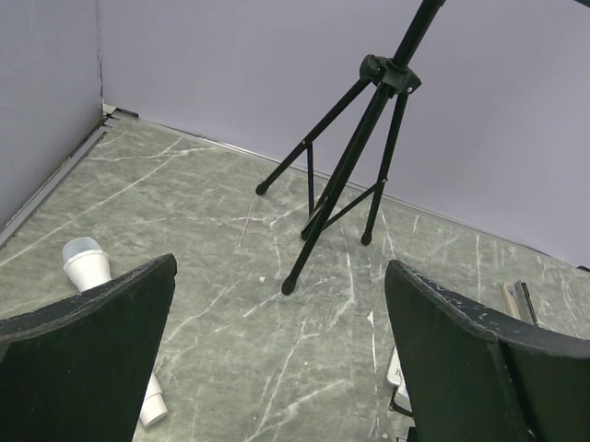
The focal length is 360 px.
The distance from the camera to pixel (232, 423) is 397 mm.
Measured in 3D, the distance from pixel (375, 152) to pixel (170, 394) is 553 mm.
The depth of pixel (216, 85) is 655 mm.
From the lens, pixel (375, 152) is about 721 mm away.
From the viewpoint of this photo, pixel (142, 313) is 117 mm away.
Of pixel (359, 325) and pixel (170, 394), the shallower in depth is pixel (170, 394).
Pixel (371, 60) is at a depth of 394 mm.
